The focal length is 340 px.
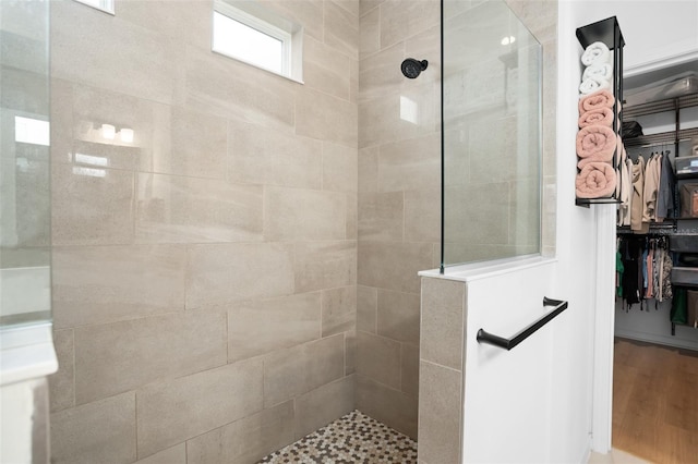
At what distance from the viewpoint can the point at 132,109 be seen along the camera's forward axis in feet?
4.22

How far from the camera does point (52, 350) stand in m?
0.40

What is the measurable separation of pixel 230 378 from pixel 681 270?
4.23 meters

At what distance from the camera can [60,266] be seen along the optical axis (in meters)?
1.14

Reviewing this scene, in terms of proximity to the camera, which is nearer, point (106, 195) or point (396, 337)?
point (106, 195)

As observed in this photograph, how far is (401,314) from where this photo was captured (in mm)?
1958

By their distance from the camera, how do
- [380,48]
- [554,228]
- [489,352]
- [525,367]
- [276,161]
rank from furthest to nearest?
[380,48] → [276,161] → [554,228] → [525,367] → [489,352]

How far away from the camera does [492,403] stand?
3.08ft

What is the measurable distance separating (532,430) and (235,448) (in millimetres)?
1290

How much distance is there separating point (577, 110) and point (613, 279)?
37.1 inches

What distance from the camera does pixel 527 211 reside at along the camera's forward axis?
4.33 ft

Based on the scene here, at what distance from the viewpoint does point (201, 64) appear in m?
1.46

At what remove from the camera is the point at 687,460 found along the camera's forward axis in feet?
5.64

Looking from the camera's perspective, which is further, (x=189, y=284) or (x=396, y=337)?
(x=396, y=337)

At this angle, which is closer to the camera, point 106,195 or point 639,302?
point 106,195

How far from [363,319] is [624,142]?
3.68m

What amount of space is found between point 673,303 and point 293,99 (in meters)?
4.23

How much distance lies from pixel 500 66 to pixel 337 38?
121 centimetres

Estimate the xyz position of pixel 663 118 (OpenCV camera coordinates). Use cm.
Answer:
(327, -118, 351)

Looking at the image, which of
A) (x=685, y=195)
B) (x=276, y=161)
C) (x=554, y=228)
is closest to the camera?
(x=554, y=228)

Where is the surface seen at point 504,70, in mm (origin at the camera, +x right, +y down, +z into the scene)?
(544, -566, 1181)

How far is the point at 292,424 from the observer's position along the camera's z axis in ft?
6.01

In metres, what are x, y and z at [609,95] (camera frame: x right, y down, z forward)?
(1.05, -0.55, 1.37)
